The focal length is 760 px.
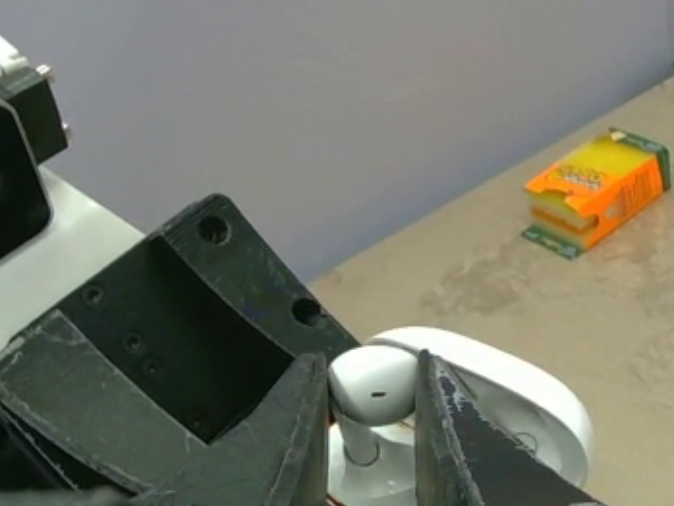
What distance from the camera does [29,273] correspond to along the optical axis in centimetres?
19.5

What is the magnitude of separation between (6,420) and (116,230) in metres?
0.056

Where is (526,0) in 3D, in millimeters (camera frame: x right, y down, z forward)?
(197, -262, 789)

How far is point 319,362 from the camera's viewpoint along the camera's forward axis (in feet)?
0.463

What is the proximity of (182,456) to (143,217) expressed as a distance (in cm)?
58.2

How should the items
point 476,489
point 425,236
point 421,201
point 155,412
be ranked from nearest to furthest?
1. point 476,489
2. point 155,412
3. point 425,236
4. point 421,201

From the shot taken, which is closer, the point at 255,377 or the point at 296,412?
the point at 296,412

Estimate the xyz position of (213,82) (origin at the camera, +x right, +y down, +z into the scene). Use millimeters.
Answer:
(-110, -153, 695)

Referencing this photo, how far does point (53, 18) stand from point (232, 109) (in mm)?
167

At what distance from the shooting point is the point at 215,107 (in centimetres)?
70.5

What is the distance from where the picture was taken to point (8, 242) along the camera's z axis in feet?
0.637

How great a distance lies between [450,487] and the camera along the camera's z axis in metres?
0.092

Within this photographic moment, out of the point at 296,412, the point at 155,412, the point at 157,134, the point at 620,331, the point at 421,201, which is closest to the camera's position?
the point at 296,412

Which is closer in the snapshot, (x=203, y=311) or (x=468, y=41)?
(x=203, y=311)

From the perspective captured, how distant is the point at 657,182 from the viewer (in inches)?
27.09

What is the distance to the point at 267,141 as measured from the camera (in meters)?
0.738

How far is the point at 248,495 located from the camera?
0.080 m

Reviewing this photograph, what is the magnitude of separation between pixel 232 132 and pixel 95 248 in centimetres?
53.3

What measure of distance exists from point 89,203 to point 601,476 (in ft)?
1.333

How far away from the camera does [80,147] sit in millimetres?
673

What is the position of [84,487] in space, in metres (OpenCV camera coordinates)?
(-0.055, 0.051, 0.166)

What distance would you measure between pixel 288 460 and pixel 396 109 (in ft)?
2.333

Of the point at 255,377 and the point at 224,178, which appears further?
the point at 224,178
